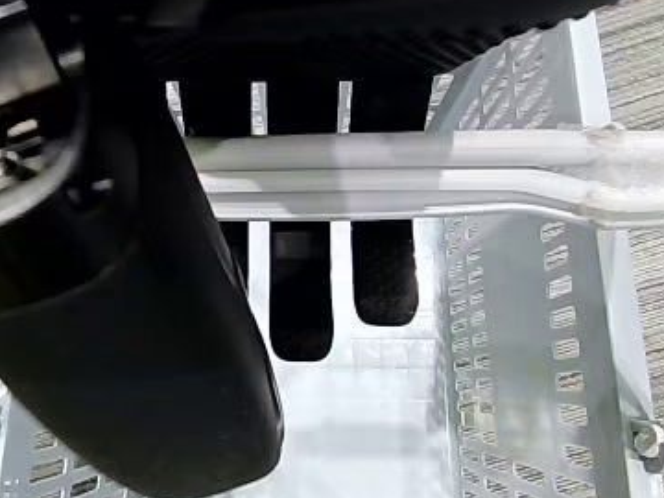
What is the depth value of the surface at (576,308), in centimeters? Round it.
Approximately 24 centimeters.
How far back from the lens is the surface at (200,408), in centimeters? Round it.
Approximately 8 centimeters.
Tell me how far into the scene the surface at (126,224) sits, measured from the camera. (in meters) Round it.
Approximately 0.06 meters.
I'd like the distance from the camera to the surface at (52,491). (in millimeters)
Approximately 229 millimeters.
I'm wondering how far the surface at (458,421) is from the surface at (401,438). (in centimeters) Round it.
Approximately 4 centimeters.
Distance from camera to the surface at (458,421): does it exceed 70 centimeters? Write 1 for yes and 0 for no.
0
